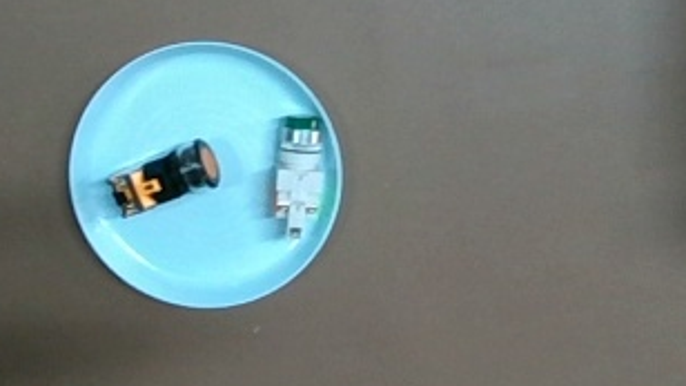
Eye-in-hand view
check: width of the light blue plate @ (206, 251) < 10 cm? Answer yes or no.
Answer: No.
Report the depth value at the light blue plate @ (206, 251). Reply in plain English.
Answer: The range from the camera to the light blue plate @ (206, 251) is 61.1 cm.
